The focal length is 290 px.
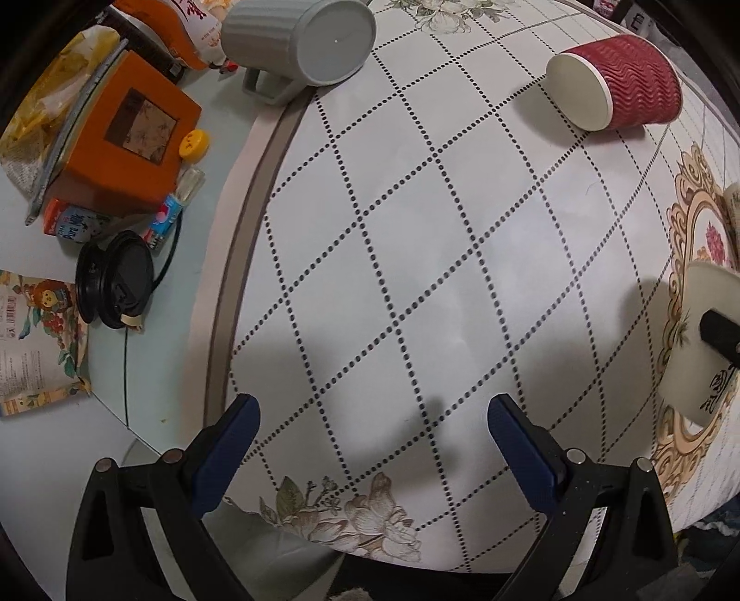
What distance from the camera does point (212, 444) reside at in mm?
73

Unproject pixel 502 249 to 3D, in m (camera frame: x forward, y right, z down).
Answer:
(0.148, 0.075, -0.037)

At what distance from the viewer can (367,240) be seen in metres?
0.161

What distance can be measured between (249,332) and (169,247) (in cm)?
11.9

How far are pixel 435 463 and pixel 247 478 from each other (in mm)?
137

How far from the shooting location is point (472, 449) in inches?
5.85

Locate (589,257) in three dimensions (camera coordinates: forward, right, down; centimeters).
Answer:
(13.8, 13.7, -3.5)

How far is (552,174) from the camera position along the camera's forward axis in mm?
142

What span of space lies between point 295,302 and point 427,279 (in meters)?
0.079

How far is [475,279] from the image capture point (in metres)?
0.151

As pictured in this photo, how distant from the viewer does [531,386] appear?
0.144m

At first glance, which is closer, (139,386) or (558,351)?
(558,351)

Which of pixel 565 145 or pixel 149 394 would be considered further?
pixel 149 394

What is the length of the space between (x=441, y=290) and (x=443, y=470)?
4.29 inches

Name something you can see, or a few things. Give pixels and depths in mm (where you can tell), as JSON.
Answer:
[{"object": "orange box", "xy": [124, 134]}, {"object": "black lid", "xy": [115, 277]}, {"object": "grey mug", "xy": [301, 41]}, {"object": "red ribbed cup", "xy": [615, 83]}, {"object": "patterned tablecloth", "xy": [416, 230], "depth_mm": 156}]

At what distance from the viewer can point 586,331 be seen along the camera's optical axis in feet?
0.455

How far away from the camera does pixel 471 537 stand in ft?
0.478

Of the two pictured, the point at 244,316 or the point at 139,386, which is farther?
the point at 139,386
